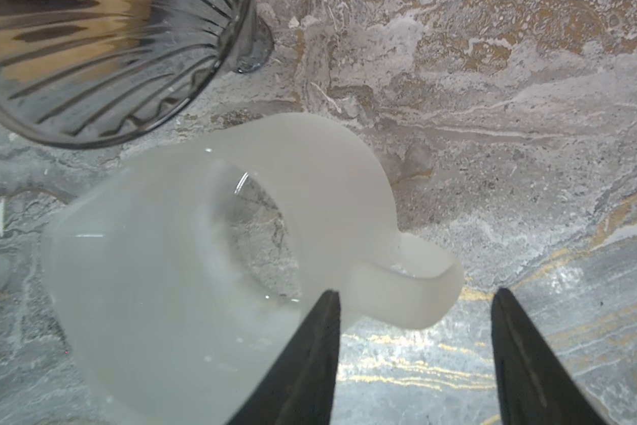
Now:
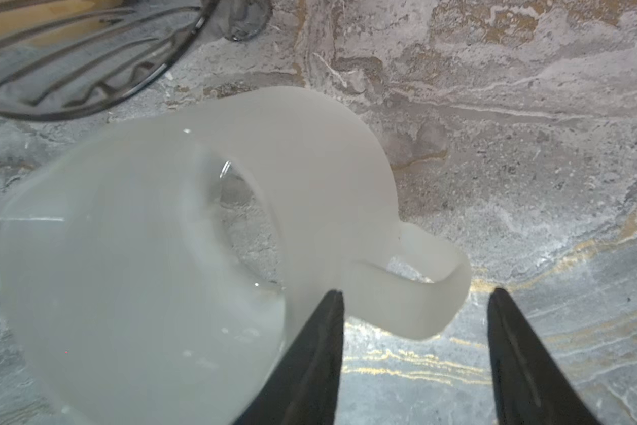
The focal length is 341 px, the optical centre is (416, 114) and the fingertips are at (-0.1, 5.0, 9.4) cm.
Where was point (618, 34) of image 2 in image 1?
[582, 62]
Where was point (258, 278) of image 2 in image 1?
[266, 290]
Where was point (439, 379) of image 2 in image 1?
[429, 384]
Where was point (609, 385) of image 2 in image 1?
[587, 385]
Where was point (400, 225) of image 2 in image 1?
[399, 234]
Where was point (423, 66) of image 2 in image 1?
[409, 93]
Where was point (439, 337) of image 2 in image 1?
[429, 341]
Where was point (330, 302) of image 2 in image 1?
[327, 301]
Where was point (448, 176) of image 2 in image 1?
[433, 192]
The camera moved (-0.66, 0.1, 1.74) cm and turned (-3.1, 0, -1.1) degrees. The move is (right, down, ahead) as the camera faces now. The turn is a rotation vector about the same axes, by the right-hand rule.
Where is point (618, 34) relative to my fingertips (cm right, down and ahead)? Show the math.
In image 1: (582, 62)
Lens distortion: small
Corrected for the turn = (582, 62) rotated by (3.1, 0, 1.1) degrees = (585, 46)
Shift in x = 585 - 618 = -33 px
Pixels from centre = 585 - 416 = 169 px
Depth = (focal length · move right - pixels from centre · move ahead) / shift = (341 · (-0.66) - 169 · 1.74) / (-33) = (-225.06 - 294.06) / (-33) = -519.12 / (-33) = 15.7 cm
Right of the camera ≈ 9.4 cm
Down from the camera ≈ -3.4 cm
From the fingertips = (right, down, depth) - fingertips = (9.4, -3.4, 15.7) - (-0.1, 5.0, 9.4) = (9.5, -8.4, 6.3) cm
Between the fingers? no
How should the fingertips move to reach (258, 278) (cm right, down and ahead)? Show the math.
In image 1: (266, 290)
Lens distortion: small
Corrected for the turn = (266, 290) rotated by (3.1, 0, 1.1) degrees = (267, 264)
Shift in y = 264 - 278 = -14 px
Pixels from centre = 264 - 114 = 150 px
Depth = (focal length · move down - pixels from centre · move ahead) / shift = (341 · 0.1 - 150 · 1.74) / (-14) = (34.1 - 261) / (-14) = -226.9 / (-14) = 16.2 cm
Right of the camera ≈ -7.4 cm
Down from the camera ≈ 7.3 cm
From the fingertips = (right, down, depth) - fingertips = (-7.4, 7.3, 16.2) - (-0.1, 5.0, 9.4) = (-7.3, 2.3, 6.8) cm
Between the fingers? no
